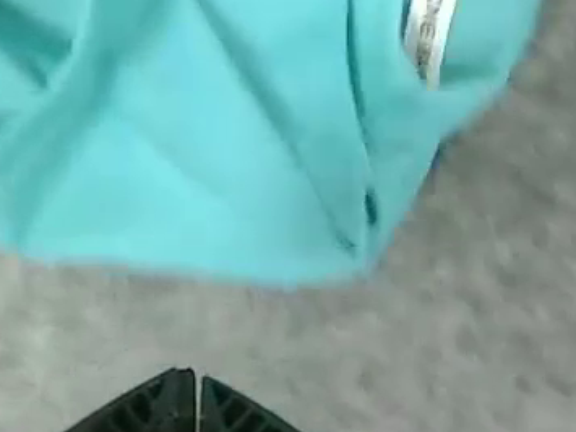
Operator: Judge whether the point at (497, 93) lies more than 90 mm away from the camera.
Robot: Yes.
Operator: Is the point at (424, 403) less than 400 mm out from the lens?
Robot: Yes.
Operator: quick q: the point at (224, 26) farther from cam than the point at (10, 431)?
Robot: No.
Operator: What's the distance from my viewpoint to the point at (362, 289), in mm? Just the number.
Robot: 205
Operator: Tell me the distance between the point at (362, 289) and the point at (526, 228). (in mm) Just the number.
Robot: 48
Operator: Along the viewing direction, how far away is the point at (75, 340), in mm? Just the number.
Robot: 199
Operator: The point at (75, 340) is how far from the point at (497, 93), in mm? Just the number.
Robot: 131
